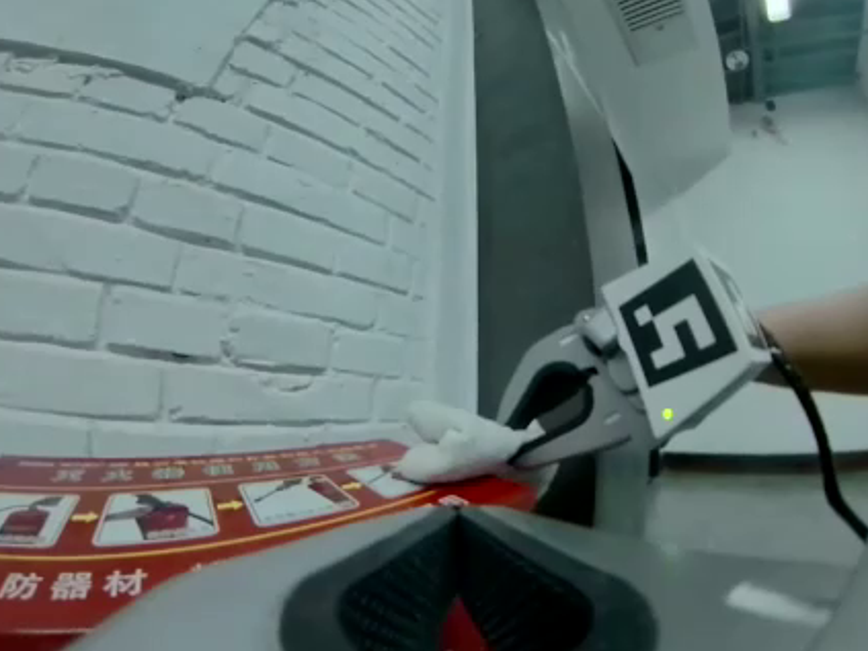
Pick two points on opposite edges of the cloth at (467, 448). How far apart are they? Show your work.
Physical size: about 4.7 cm
Edge pixels: (461, 478), (475, 414)
Size in pixels = sqrt((475 - 461)^2 + (478 - 414)^2) = 66 px
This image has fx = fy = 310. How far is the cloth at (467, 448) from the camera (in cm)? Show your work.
Distance = focal length * physical size / size in pixels = 310 * 4.7 / 66 = 22.1 cm
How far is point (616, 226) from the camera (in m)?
0.55
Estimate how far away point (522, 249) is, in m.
0.48
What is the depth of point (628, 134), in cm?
206.3
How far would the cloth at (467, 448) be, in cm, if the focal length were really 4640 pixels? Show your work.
Distance = focal length * physical size / size in pixels = 4640 * 4.7 / 66 = 330.4 cm
